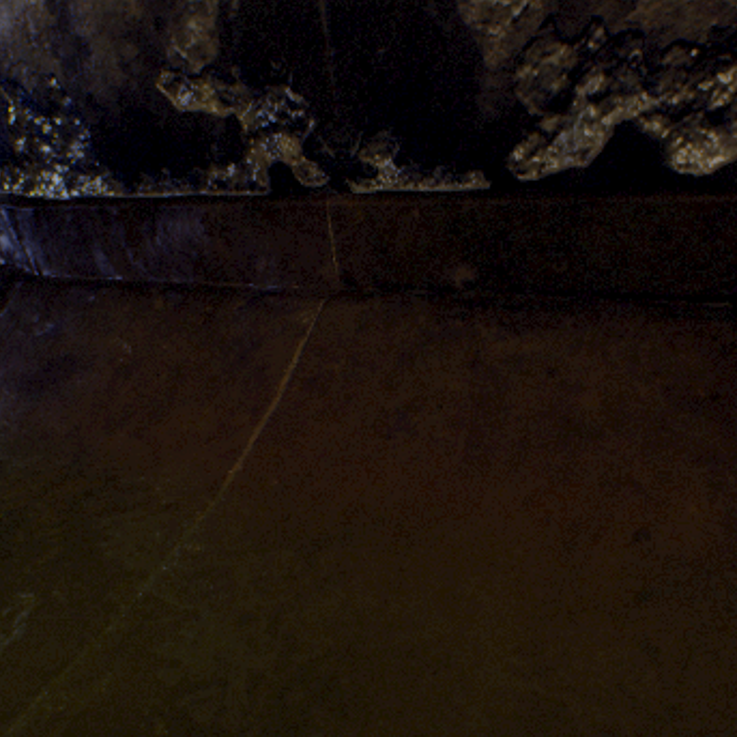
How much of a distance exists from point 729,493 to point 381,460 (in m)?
0.69

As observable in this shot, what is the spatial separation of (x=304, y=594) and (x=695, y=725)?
0.68 meters

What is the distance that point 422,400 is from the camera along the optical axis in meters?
1.57

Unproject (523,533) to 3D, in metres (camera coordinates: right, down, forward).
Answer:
(0.29, 0.32, 1.26)

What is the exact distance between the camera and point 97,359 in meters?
2.05

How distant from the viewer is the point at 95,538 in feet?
4.95

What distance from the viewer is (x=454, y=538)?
4.24 feet

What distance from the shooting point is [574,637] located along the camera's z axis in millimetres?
1065

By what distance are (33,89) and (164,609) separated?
1792 mm

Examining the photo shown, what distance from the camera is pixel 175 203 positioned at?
2125mm

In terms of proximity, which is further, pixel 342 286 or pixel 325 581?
pixel 342 286

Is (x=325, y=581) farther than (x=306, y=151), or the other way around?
(x=306, y=151)

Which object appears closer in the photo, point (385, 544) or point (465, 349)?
point (385, 544)

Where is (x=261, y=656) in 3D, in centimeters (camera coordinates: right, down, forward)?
(-19, 50, 115)

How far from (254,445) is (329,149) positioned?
0.84 m

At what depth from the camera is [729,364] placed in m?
1.36

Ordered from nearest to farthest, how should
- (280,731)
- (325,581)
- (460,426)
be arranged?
(280,731), (325,581), (460,426)

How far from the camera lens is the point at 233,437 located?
5.47 feet

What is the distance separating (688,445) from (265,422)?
95 cm

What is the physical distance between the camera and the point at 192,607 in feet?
4.21

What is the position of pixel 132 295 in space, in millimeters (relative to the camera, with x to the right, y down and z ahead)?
(-718, -208, 2172)

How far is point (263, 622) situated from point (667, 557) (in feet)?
2.38

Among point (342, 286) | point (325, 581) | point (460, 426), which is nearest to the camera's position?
point (325, 581)
